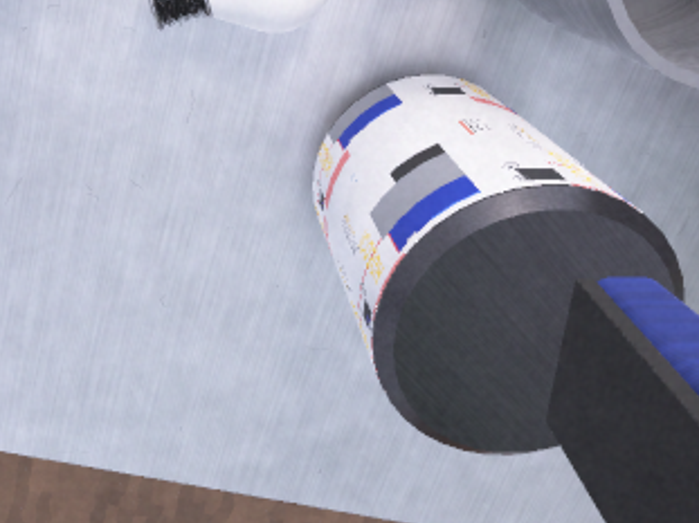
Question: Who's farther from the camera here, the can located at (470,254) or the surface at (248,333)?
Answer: The surface at (248,333).

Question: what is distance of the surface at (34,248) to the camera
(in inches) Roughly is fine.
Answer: 11 inches.

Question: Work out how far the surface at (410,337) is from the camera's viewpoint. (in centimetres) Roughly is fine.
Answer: 20 centimetres.

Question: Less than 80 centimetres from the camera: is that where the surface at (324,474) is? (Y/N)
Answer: Y.

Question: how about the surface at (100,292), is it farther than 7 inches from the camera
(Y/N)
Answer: Y.

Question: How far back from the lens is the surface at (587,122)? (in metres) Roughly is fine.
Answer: 0.31 metres.

